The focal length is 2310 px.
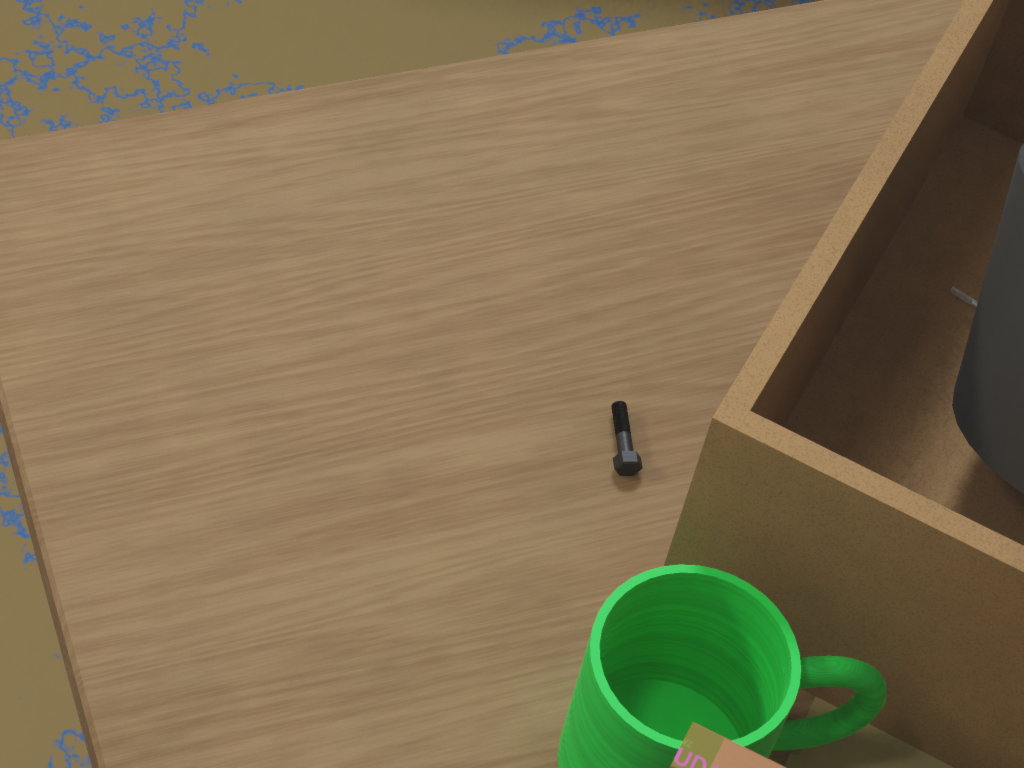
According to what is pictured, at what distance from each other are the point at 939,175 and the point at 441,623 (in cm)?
30.6

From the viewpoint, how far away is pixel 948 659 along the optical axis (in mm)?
760

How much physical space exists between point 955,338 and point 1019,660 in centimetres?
20.3

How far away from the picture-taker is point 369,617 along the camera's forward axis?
2.661 ft

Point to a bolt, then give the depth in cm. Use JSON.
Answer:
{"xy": [626, 453], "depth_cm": 85.4}

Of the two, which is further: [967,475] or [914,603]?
[967,475]

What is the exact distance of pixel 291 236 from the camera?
2.980 ft

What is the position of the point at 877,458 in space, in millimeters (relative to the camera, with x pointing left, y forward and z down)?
(-139, 874, 28)

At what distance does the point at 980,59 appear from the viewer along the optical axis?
93.3cm

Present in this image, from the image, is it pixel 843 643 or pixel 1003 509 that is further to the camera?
pixel 1003 509

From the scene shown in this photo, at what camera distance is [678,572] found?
746 millimetres

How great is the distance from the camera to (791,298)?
30.01 inches

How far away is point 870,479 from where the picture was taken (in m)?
0.723

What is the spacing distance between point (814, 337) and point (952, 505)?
9.4 cm

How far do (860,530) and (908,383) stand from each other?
17.5cm

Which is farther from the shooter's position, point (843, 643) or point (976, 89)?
point (976, 89)

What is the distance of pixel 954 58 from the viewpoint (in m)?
0.838

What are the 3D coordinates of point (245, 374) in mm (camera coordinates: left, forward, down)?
(100, 866, -4)
